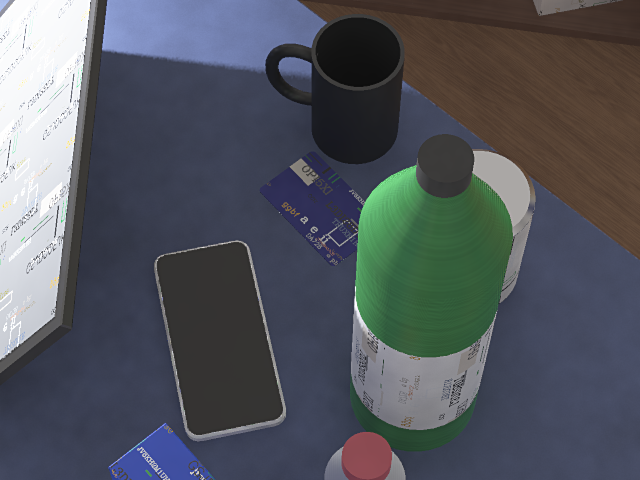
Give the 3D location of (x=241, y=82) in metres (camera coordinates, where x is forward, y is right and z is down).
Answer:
(1.234, -0.061, -0.122)

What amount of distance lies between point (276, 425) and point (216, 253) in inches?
5.45

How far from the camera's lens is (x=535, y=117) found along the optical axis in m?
2.133

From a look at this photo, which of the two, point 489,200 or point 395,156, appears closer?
point 489,200

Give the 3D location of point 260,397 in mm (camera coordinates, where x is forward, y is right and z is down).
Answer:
(1098, -41, 109)

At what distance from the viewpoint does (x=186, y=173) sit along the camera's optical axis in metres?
1.194

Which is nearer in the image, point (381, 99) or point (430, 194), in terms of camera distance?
point (430, 194)

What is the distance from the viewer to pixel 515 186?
41.81 inches

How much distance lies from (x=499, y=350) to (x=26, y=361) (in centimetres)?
34.2

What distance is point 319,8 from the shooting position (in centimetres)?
221.8

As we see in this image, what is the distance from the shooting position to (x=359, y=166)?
1.198 metres

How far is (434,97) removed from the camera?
7.047 ft

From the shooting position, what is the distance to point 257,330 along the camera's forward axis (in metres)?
1.122

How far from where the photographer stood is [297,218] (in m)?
1.175

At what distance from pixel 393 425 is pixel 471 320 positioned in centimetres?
15.9

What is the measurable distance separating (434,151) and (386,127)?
1.093 ft

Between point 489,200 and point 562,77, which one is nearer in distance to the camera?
point 489,200
